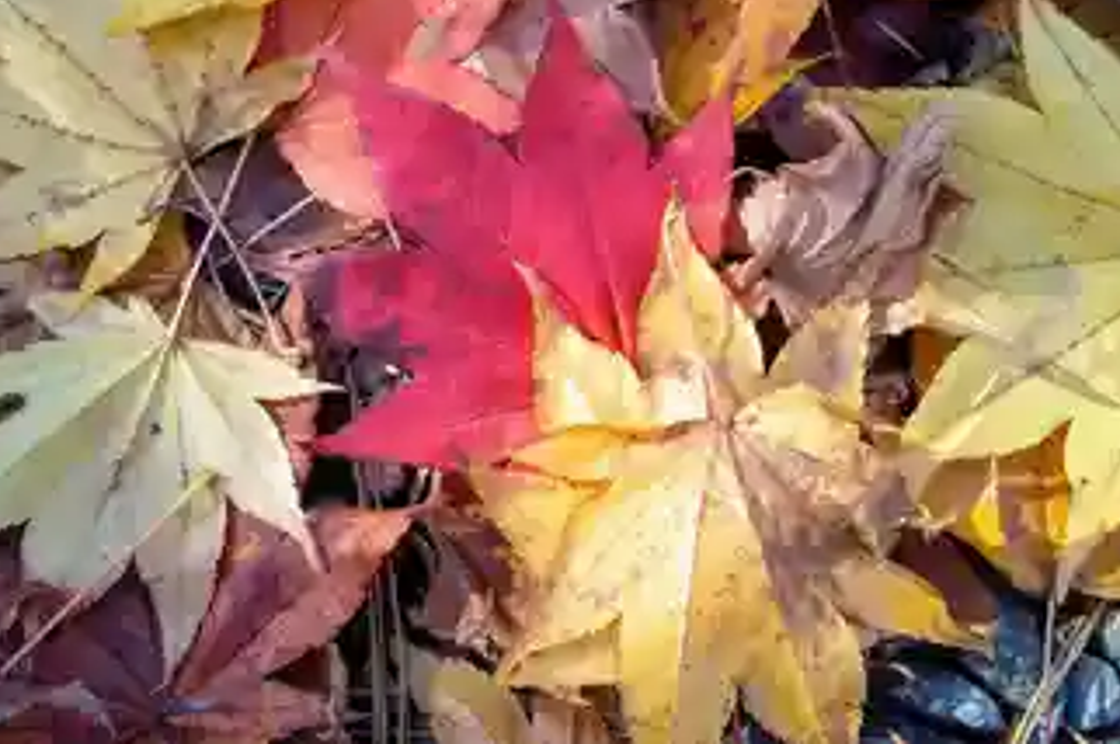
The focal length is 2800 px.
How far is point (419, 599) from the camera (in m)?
0.403
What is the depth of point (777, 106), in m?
0.396
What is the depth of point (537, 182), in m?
0.370
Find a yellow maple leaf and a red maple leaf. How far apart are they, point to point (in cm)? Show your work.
Yellow maple leaf: at (1093, 276), depth: about 37.1 cm
Red maple leaf: at (499, 231), depth: about 37.2 cm
Difference in the image plane: about 7.9 cm
Depth difference = 37.2 - 37.1 = 0.1 cm
Straight-line distance = sqrt(difference in the image plane^2 + depth difference^2) = sqrt(7.9^2 + 0.1^2) = 7.9 cm
